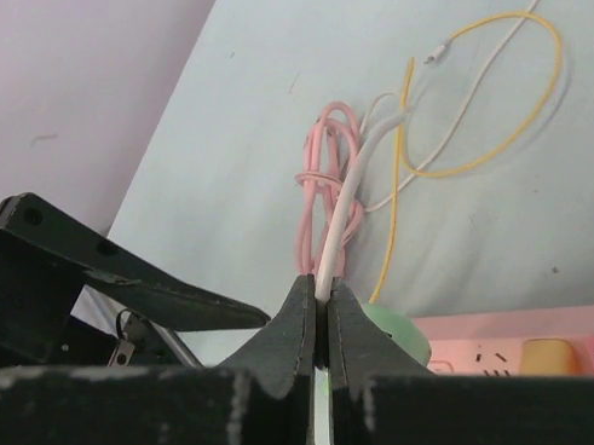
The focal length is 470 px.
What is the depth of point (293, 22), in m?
0.547
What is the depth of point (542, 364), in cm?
24.4
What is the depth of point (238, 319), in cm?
22.3
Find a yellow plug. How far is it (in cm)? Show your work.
Position in the image: (546, 357)
Edges: (522, 357), (576, 357)
Span in pixels = 576 - 522 = 54 px
True span ≈ 2.7 cm
Depth = focal length × true span / span in pixels = 470 × 2.7 / 54 = 23.5 cm
